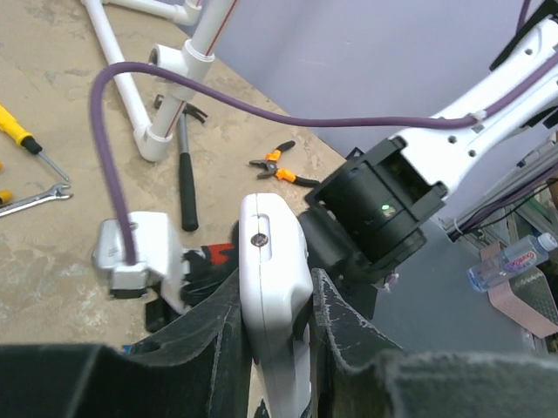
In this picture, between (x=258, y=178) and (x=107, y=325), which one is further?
(x=258, y=178)

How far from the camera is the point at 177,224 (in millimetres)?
491

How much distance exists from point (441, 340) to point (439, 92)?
0.47m

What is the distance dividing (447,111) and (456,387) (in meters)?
0.29

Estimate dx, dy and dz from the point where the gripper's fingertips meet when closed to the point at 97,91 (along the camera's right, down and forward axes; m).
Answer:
(-0.103, -0.092, 0.067)

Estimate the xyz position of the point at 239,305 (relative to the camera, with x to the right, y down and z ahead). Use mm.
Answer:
(-11, 28, 110)

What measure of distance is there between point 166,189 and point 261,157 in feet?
0.67

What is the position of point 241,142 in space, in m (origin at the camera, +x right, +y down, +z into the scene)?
(-0.065, -0.116, 0.658)

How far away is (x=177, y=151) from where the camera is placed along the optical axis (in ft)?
1.86

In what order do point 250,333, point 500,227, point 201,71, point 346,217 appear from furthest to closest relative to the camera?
point 500,227 > point 201,71 > point 346,217 > point 250,333

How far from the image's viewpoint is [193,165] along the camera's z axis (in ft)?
1.86

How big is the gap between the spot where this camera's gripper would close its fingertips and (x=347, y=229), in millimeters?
136

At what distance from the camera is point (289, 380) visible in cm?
12.2

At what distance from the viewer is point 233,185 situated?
58.6cm

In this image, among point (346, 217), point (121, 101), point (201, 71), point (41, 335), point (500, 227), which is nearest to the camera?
point (346, 217)

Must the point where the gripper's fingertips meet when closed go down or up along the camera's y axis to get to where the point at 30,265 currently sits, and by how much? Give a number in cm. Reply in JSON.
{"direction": "down", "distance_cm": 2.9}

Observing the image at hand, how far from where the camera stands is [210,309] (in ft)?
0.33

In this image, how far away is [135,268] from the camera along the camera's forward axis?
0.23 metres

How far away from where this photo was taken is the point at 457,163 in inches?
10.48

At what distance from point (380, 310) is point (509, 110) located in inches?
15.72

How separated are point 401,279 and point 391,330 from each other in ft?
0.39

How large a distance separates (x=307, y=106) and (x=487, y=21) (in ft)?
1.24

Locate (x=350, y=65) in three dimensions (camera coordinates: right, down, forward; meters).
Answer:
(0.146, -0.290, 0.751)

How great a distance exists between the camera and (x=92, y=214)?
0.44m

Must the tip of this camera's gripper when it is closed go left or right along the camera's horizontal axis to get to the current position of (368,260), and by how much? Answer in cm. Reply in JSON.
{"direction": "right", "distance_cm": 6.4}

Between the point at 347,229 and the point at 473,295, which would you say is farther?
the point at 473,295

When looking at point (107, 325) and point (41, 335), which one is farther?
point (107, 325)
